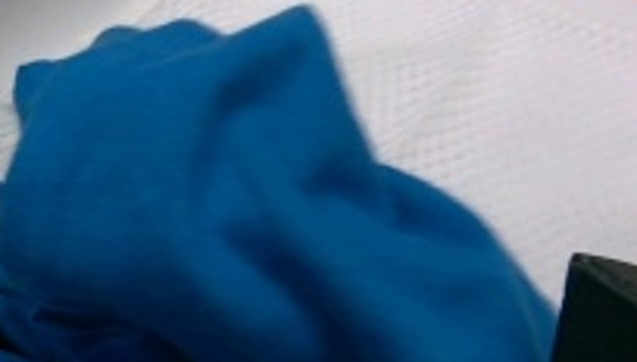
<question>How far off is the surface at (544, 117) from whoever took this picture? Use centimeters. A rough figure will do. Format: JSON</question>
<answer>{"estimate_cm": 28}</answer>
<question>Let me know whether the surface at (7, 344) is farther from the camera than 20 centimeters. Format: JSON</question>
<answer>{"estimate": false}</answer>
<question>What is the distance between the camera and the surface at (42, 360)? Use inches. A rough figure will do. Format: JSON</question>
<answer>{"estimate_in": 5}</answer>
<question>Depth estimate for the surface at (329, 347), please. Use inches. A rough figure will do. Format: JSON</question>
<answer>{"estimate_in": 4}</answer>
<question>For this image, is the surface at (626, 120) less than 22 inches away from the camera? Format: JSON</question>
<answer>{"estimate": true}</answer>
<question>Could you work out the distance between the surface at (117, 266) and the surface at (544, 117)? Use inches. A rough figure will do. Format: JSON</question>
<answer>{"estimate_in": 9}</answer>
